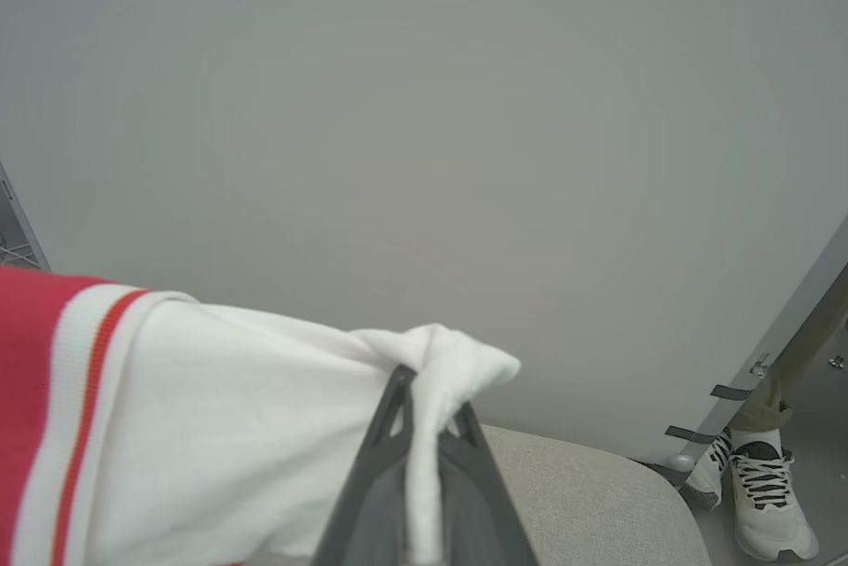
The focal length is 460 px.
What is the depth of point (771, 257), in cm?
48.9
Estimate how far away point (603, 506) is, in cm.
47.4
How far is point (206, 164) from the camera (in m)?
0.632
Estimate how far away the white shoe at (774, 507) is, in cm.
83.4
